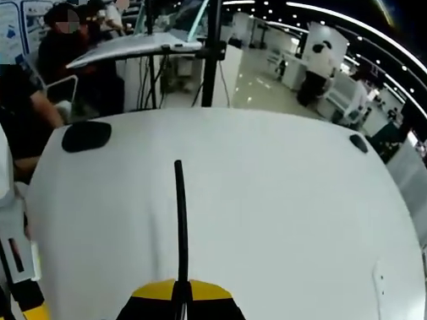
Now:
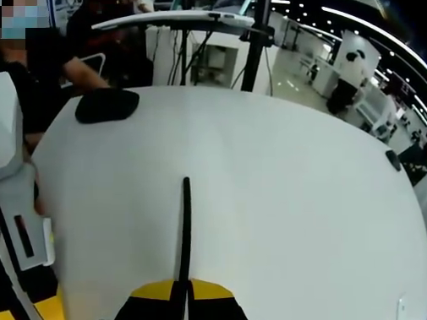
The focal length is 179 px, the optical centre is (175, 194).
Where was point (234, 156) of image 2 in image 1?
[190, 167]
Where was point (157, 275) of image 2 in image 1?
[139, 259]
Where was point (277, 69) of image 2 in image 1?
[246, 70]
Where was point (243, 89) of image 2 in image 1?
[203, 105]
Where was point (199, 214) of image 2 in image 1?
[165, 214]
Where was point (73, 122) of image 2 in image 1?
[61, 152]
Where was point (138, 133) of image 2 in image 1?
[114, 158]
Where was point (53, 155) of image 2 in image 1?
[49, 181]
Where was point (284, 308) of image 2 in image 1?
[241, 277]
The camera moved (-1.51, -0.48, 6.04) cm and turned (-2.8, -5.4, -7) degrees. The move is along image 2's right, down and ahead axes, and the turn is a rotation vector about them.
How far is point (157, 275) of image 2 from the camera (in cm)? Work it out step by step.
In image 1: (139, 259)
Lens distortion: too large to triangulate
Depth: about 12.5 cm
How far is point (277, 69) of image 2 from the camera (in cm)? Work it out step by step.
In image 1: (246, 70)
Lens distortion: too large to triangulate
Depth: about 263.5 cm
